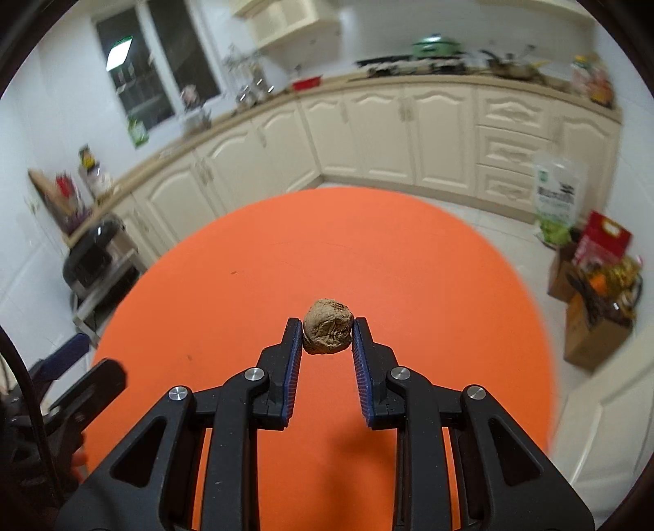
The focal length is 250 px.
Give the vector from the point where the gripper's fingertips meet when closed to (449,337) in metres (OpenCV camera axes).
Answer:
(0.093, 0.018, 0.036)

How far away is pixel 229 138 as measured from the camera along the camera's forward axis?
1271 millimetres

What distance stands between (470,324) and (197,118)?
201.6 cm

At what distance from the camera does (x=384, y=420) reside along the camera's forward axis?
0.068 m

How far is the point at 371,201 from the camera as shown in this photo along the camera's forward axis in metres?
0.323

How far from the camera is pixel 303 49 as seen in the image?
5.278 ft

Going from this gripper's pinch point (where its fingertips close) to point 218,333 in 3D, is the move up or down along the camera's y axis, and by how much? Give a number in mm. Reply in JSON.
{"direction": "down", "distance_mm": 33}

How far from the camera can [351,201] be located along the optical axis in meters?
0.337

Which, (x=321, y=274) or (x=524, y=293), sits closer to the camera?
(x=524, y=293)

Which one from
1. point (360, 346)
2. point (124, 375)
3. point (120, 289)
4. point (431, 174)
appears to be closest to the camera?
point (360, 346)

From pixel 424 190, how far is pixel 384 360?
5.103 feet

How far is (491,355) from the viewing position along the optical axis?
143mm

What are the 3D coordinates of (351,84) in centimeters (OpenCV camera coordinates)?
(16.5, -106.4, 121.4)

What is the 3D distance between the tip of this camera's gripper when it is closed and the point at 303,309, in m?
0.096

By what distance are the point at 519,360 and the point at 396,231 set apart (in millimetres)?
182

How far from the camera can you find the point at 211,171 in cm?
126.0

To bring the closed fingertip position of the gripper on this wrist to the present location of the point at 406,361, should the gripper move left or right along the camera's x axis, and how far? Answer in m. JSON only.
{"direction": "right", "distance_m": 0.057}

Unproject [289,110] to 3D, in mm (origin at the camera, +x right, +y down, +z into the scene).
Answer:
(-239, -1073, 1509)

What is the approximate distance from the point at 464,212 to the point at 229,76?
204.5 cm

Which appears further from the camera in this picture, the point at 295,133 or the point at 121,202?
the point at 295,133

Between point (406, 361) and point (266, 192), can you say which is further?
point (266, 192)

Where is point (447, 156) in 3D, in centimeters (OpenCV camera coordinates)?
(68.3, -59.7, 118.3)

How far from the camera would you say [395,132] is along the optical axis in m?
1.285

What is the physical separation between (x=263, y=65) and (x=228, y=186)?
4.450 ft

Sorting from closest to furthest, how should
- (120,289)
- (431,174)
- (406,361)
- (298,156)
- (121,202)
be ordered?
(406,361) < (120,289) < (121,202) < (431,174) < (298,156)

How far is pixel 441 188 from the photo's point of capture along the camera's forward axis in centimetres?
134.4

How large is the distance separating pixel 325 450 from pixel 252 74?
2415 mm
